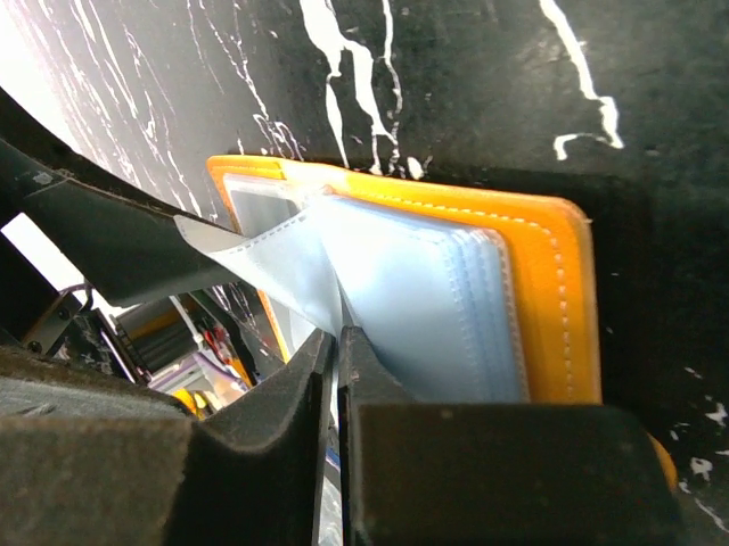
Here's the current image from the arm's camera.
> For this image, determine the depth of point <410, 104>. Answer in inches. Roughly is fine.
roughly 4 in
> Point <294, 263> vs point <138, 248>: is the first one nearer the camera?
yep
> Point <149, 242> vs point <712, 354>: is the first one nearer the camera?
nope
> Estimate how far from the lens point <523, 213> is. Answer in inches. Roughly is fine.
roughly 3 in
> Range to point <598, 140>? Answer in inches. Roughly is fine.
roughly 3 in
